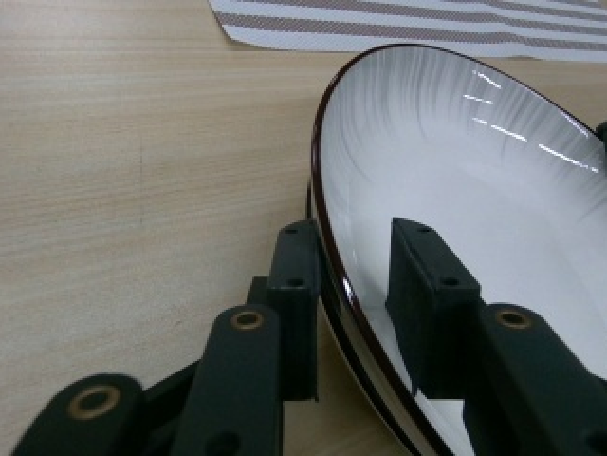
### quick q: the surface at (471, 42) under 0.2 meters from the cam?
A: Yes
B: No
B: No

### Depth estimate for the top plate near (507, 219), please.
A: 0.186 meters
B: 0.323 meters
C: 0.561 meters
A: 0.186 meters

### Give me the direct distance from the top plate near (507, 219) to the surface at (156, 282).
A: 0.053 meters
B: 0.090 meters
C: 0.152 meters
C: 0.152 meters

### How far apart are the surface at (336, 377) and the surface at (471, 42) in real space, point to point?
A: 0.258 meters
B: 0.472 meters
A: 0.258 meters

### Could you figure out which of the surface at (266, 29) and the surface at (116, 175) is farther away?
A: the surface at (116, 175)
B: the surface at (266, 29)
B: the surface at (266, 29)

### Guess how far the surface at (323, 398) is from the lens.
A: 0.059 meters
B: 0.088 meters
C: 0.039 meters
D: 0.131 meters
D: 0.131 meters

### Kindly provide the distance between the surface at (2, 312) and the surface at (266, 29).
A: 0.172 meters
B: 0.054 meters
C: 0.117 meters
D: 0.079 meters
A: 0.172 meters

